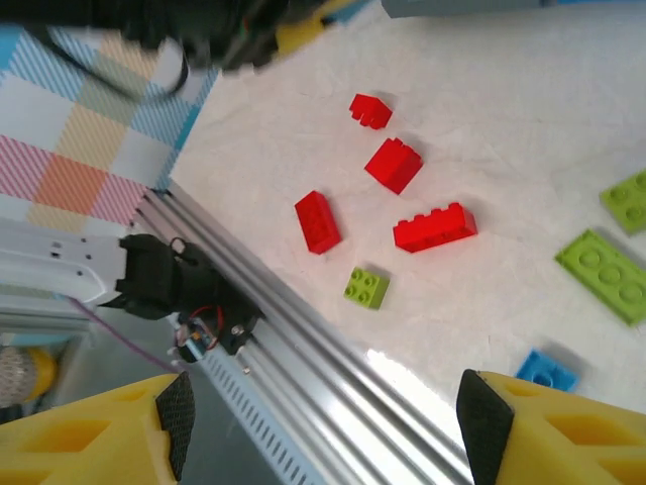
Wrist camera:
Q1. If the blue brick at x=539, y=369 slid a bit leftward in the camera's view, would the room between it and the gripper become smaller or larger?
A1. Smaller.

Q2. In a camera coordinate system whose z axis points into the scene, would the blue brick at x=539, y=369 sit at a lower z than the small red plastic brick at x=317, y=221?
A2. Yes.

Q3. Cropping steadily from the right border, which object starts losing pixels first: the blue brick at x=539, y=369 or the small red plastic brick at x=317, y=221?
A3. The blue brick.

